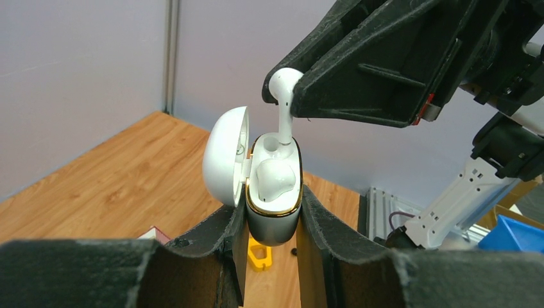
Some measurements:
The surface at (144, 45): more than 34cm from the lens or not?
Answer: Yep
